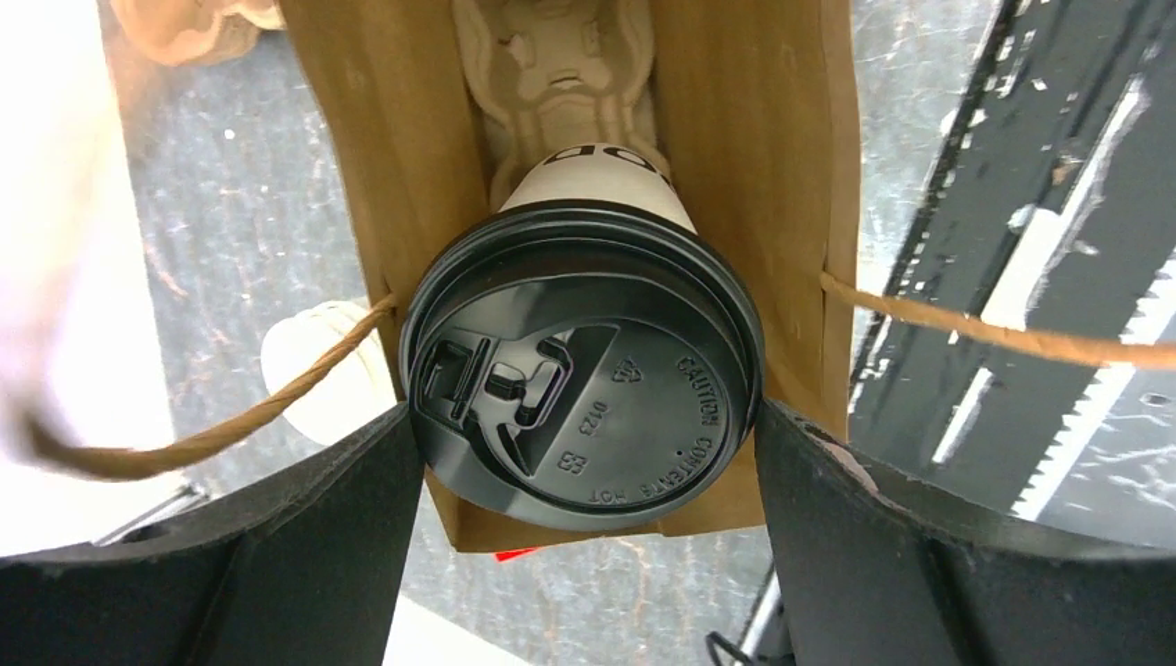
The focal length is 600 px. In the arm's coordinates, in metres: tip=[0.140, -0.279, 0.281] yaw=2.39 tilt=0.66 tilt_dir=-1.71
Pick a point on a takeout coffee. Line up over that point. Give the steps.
Takeout coffee: at (581, 340)
Where the gripper would land: (589, 409)
Offset right in the image ≈ 0.005 m
Offset up in the image ≈ 0.024 m
Image right, in the arm's axes = (cos(yaw), sin(yaw)) = (cos(2.39), sin(2.39)) = (-0.731, 0.683)
Image up, in the arm's axes = (-sin(yaw), cos(yaw)) = (-0.683, -0.731)
Move = offset right · image right + offset up · image up = 0.005 · (-0.731, 0.683) + 0.024 · (-0.683, -0.731) = (-0.020, -0.014) m
Target = tip + move = (0.140, -0.279) + (-0.020, -0.014) = (0.120, -0.293) m
Distance to move = √((-0.020)² + (-0.014)²) = 0.024 m
Lined up before moving (within 0.02 m)? 0.024 ≥ 0.02, so no
